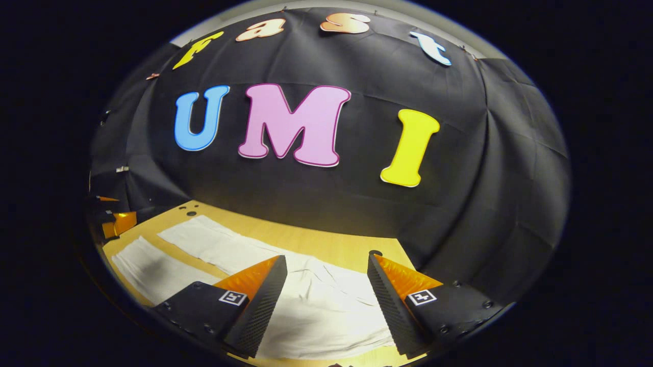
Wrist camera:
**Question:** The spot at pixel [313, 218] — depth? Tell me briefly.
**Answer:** Estimated at 64.6cm.

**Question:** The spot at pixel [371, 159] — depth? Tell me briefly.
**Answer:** Estimated at 53.3cm.

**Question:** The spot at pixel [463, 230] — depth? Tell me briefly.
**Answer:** Estimated at 54.3cm.

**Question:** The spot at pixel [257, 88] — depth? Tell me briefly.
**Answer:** Estimated at 41.8cm.

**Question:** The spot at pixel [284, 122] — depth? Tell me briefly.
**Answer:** Estimated at 47.4cm.

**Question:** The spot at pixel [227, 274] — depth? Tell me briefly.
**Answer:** Estimated at 31.2cm.

